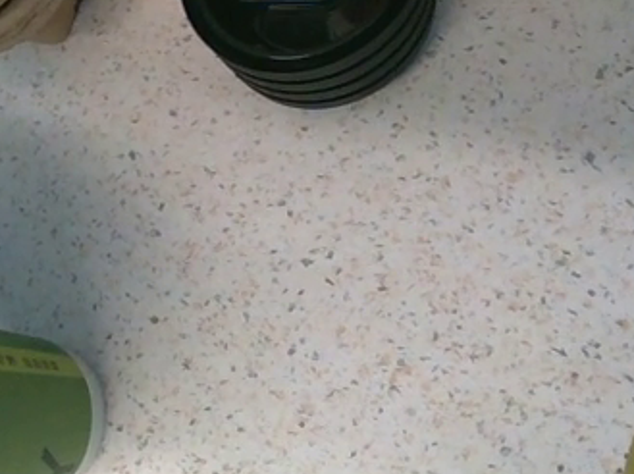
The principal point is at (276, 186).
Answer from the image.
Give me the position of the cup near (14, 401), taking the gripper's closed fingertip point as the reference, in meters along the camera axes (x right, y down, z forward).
(-0.090, 0.038, 0.162)

